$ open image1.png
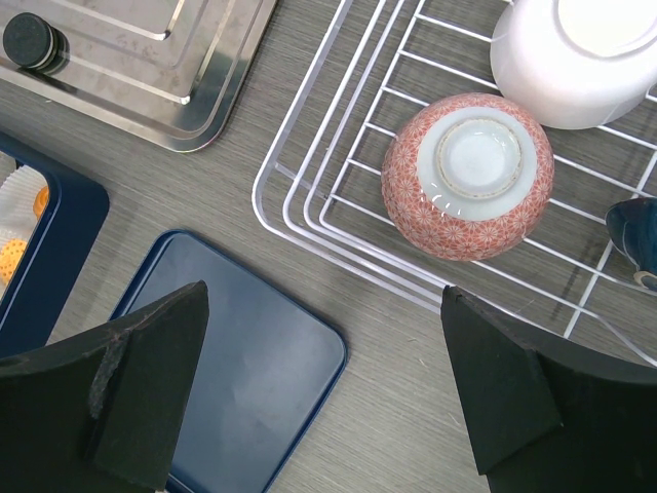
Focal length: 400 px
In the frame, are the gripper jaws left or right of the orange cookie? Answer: right
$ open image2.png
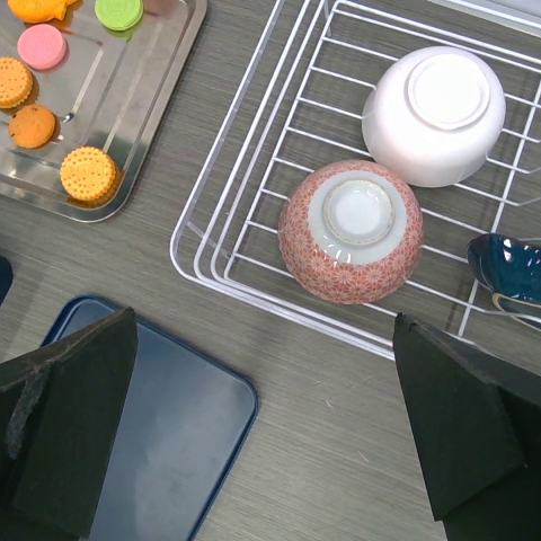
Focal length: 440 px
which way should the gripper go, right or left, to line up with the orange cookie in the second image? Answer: left
